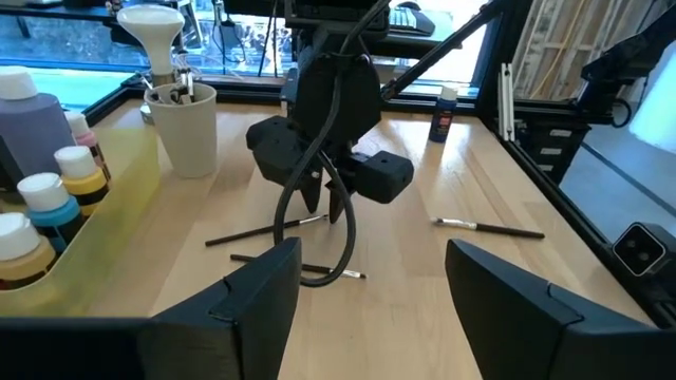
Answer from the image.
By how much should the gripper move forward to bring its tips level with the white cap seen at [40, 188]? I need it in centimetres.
Approx. 15.4 cm

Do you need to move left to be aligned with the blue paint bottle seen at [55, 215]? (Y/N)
Y

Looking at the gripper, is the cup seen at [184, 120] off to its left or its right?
Left

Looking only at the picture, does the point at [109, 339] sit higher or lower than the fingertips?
Lower

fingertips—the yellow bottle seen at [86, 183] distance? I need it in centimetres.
Approx. 32.4 cm

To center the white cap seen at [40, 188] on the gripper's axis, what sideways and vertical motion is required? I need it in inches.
9.7 in to the left, then 1.3 in down

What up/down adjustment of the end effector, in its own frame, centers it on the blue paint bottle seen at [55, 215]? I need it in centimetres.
5.7 cm down

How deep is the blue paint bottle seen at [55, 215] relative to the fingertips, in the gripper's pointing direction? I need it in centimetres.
Approx. 15.8 cm

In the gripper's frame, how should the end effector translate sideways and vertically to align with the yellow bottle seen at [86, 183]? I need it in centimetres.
24.9 cm to the left, then 4.3 cm down

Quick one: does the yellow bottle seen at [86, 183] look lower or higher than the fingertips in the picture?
Higher

